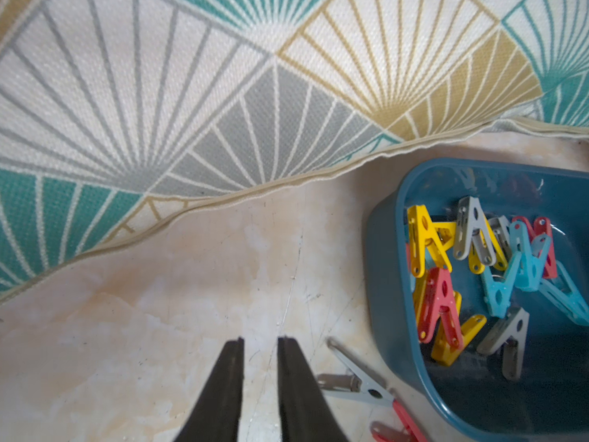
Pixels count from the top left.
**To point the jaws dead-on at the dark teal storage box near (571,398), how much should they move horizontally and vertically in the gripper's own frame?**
Right: 24.0 cm, down: 12.8 cm

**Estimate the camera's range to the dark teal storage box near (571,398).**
20.2 cm

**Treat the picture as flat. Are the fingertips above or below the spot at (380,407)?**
Above

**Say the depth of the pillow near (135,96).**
9.8 cm

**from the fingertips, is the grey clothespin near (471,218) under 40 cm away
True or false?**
True

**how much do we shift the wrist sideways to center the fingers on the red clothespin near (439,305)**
Right: 14.1 cm

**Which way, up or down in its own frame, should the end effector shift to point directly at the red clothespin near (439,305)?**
Down

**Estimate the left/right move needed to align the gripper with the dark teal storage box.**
Right: 24.0 cm

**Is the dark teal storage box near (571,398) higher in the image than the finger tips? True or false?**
False

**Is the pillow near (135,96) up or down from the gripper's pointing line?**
Up

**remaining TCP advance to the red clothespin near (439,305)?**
8.8 cm

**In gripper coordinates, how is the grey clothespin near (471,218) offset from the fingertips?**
Right: 18.6 cm, down: 2.7 cm, forward: 13.8 cm

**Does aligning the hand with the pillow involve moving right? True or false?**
False

